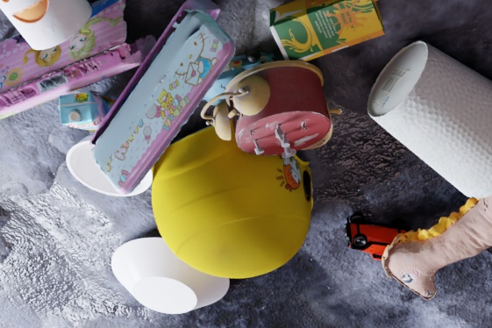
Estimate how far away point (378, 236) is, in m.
1.09
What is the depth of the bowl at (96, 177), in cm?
102.4
